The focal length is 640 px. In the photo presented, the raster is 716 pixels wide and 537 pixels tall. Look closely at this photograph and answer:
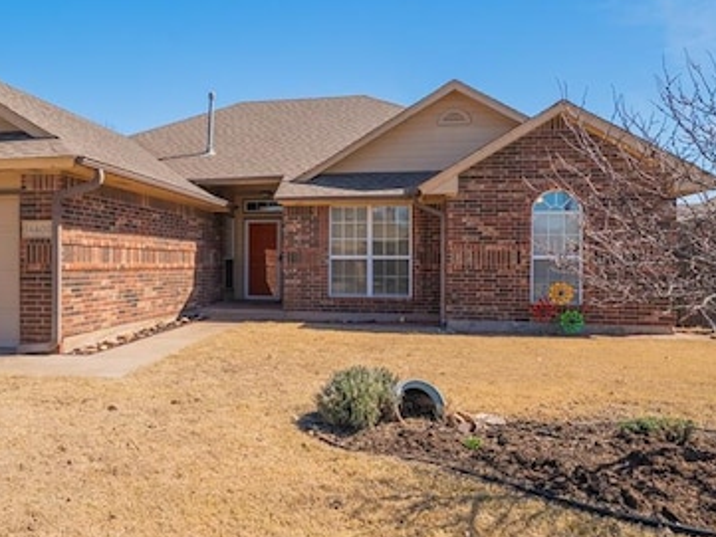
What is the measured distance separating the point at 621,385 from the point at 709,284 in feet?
12.0

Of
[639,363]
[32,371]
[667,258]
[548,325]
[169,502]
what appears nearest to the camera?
[169,502]

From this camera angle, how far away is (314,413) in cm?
638

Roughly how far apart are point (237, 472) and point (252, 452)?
448 mm

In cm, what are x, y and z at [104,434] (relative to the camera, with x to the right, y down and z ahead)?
(-223, 146, 540)

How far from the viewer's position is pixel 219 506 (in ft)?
13.2

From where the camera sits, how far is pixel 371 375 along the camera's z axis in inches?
244

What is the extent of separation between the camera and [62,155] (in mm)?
8685

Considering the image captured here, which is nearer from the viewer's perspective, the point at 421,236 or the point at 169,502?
the point at 169,502

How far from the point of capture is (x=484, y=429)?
5.93 m

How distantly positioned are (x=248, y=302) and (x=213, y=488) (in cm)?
1326

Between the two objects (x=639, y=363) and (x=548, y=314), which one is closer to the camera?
(x=639, y=363)

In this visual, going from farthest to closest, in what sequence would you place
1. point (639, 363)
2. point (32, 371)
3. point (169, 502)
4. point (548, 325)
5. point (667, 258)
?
point (548, 325), point (639, 363), point (32, 371), point (667, 258), point (169, 502)

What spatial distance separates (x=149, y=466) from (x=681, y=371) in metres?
7.77

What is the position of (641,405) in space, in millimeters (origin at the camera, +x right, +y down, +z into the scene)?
(3020, 1478, 7368)

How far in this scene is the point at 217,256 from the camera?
57.4 ft

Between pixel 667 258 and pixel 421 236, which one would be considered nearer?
pixel 667 258

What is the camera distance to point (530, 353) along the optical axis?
10.7 meters

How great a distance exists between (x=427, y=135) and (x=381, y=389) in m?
10.4

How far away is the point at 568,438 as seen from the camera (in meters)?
5.69

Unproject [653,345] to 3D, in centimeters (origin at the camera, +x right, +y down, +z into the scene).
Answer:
(517, 137, 1212)

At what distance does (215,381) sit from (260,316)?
720cm

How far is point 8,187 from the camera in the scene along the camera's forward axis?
9.30m
